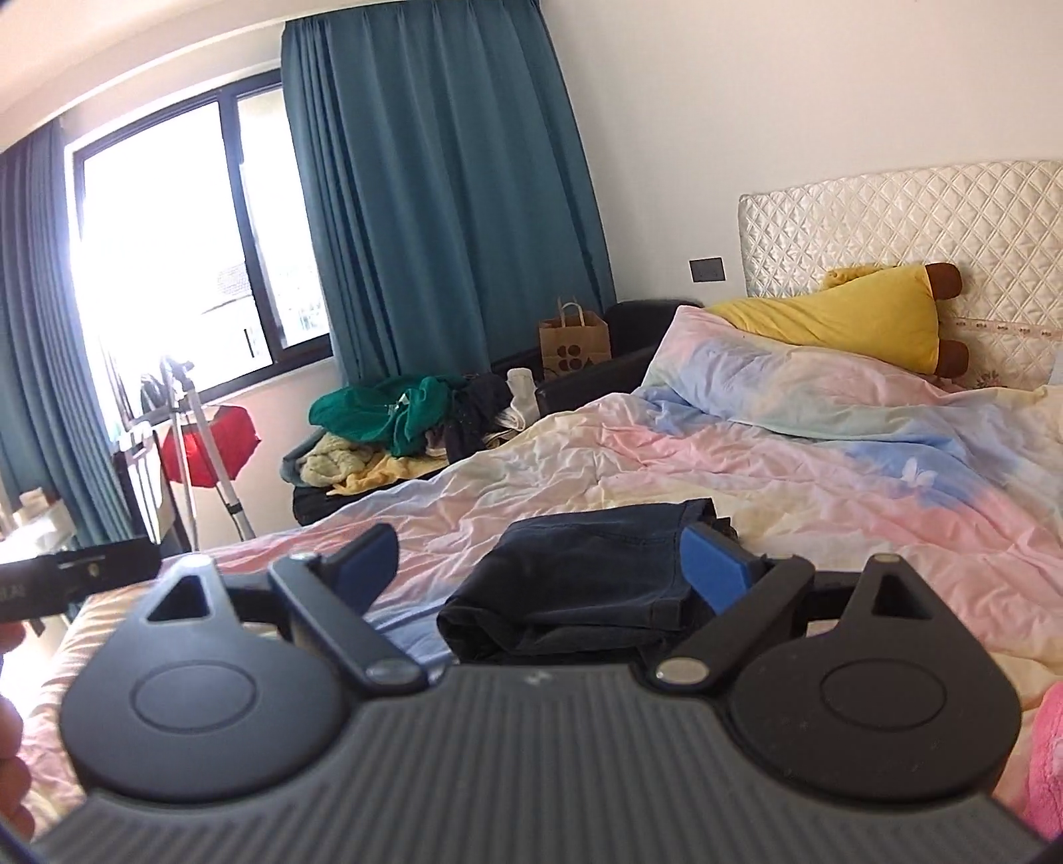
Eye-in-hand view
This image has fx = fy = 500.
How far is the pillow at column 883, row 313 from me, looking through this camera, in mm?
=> Around 840 mm.
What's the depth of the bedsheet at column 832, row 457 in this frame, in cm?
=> Around 68.6 cm.
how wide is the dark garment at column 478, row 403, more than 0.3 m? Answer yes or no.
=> No.
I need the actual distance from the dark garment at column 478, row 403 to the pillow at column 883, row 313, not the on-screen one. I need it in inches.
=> Around 49.8 in.
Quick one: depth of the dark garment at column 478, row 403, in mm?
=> Around 1675 mm.
